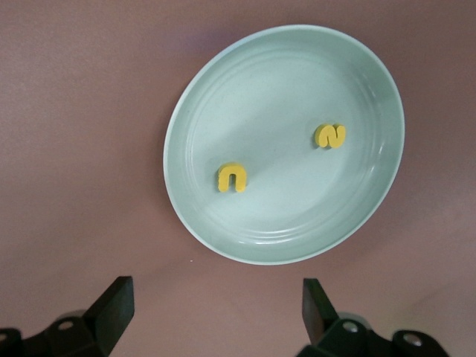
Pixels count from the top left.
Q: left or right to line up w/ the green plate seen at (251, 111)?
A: For the green plate seen at (251, 111), it's right.
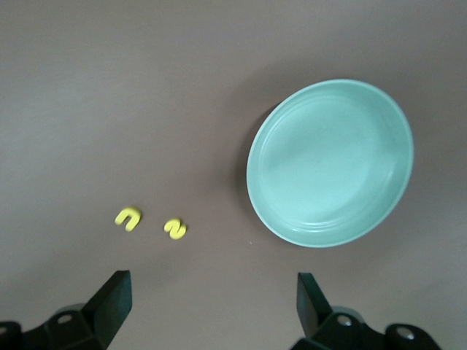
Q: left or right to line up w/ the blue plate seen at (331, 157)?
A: For the blue plate seen at (331, 157), it's right.
